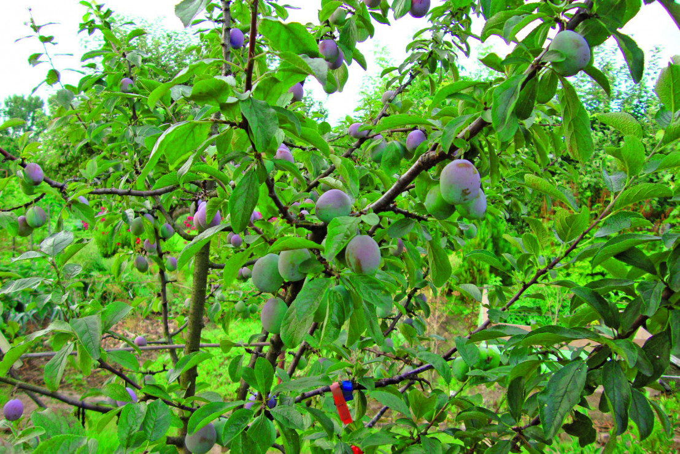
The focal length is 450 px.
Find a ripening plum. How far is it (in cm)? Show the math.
Position in the image: (571, 53)
Endpoints: (568, 30), (572, 75)
Apparent size = sqrt((572 - 568)^2 + (75 - 30)^2) = 45 px
Real size: about 3.4 cm
Depth = focal length * real size / apparent size = 450 * 3.4 / 45 = 34.0 cm
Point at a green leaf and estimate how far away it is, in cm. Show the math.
Position in the image: (576, 124)
Endpoints: (563, 77), (584, 162)
Apparent size = sqrt((584 - 563)^2 + (162 - 77)^2) = 88 px
Real size: about 7.5 cm
Depth = focal length * real size / apparent size = 450 * 7.5 / 88 = 38.4 cm
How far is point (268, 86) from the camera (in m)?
0.35
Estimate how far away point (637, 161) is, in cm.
42.6
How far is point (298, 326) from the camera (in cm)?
40.8
